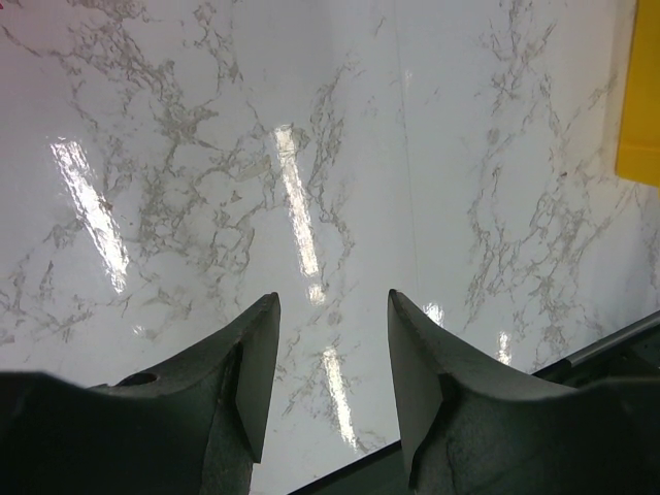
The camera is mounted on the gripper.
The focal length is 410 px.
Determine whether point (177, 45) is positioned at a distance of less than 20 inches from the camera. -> yep
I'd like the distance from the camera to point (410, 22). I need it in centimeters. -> Roughly 26.6 centimeters from the viewpoint.
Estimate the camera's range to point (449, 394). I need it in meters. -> Point (449, 394) sits about 0.068 meters away.
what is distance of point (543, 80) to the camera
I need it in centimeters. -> Its depth is about 32.5 centimeters.
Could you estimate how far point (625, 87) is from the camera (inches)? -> About 14.3 inches from the camera.
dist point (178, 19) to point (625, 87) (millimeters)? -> Somewhere around 377 millimeters.
